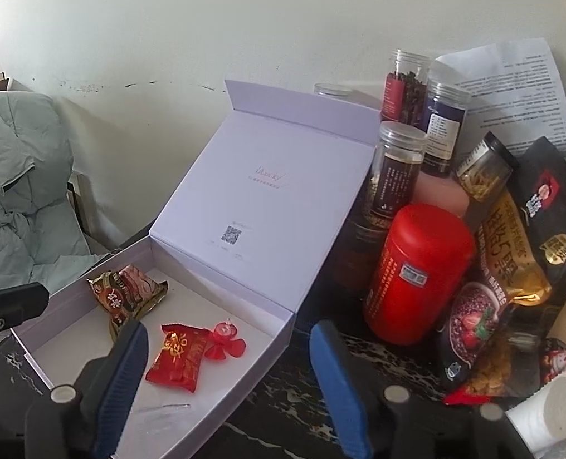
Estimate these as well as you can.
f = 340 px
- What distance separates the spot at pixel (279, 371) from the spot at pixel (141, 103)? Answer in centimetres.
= 61.5
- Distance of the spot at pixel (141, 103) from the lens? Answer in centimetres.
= 66.7
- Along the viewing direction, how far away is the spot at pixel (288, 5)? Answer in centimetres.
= 46.3
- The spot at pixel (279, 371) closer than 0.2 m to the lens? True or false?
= false
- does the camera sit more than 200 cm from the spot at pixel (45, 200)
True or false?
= false
